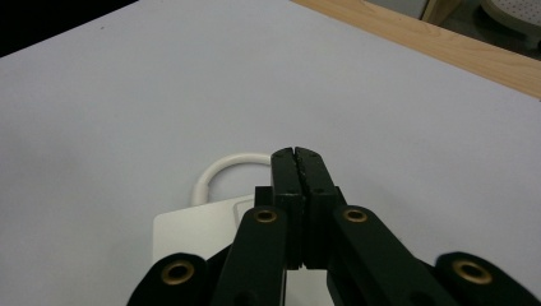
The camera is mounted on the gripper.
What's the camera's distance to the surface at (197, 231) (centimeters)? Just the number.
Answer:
13.7
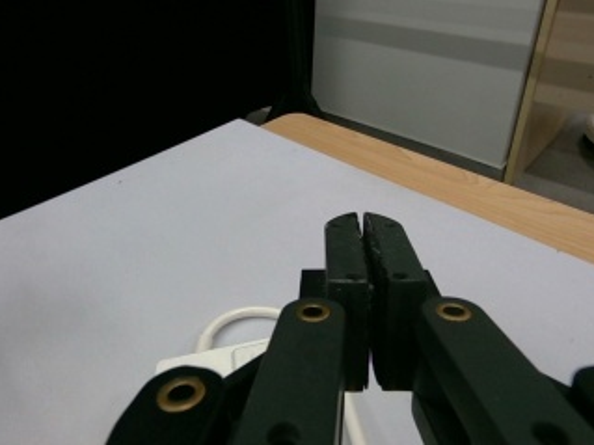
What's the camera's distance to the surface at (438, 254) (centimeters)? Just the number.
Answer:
30.7
